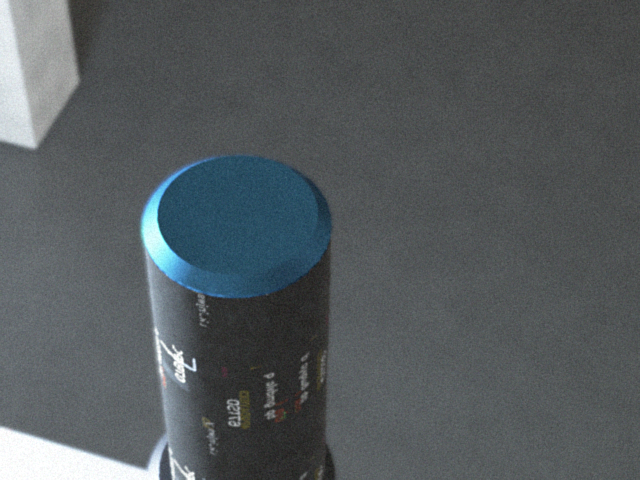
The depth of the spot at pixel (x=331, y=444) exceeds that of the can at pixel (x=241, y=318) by one hundred thirty-one centimetres.
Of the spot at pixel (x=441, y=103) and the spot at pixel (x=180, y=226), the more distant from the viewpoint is the spot at pixel (x=441, y=103).
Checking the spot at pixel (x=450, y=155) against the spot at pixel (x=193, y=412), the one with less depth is the spot at pixel (x=193, y=412).
